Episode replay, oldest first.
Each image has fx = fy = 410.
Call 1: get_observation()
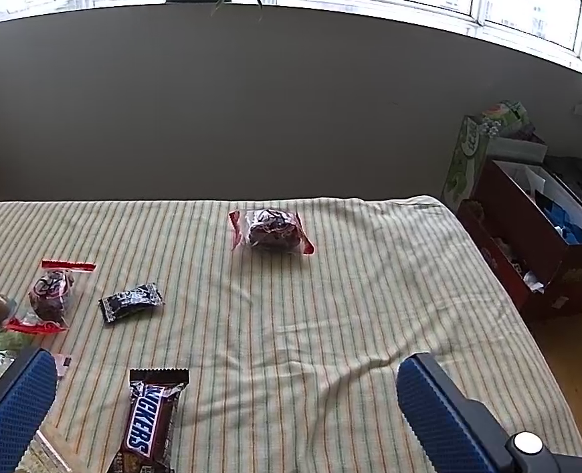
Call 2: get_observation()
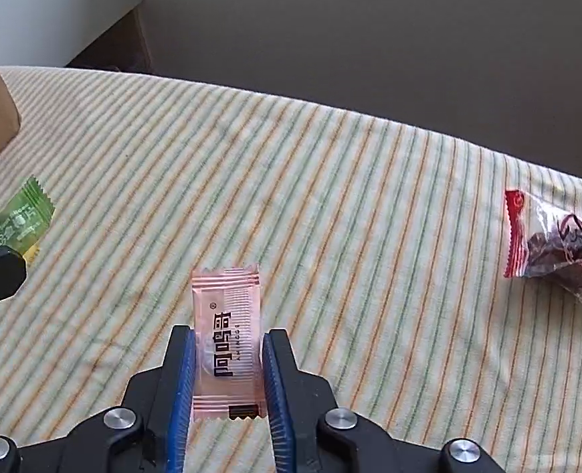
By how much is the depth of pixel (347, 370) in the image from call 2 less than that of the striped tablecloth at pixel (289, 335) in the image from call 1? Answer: 138 mm
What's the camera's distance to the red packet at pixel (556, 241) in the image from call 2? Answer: 178 mm
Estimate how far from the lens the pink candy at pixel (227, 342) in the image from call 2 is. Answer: 121 mm
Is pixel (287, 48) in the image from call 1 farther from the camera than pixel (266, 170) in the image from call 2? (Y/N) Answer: Y
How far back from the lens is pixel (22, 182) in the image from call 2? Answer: 225 mm
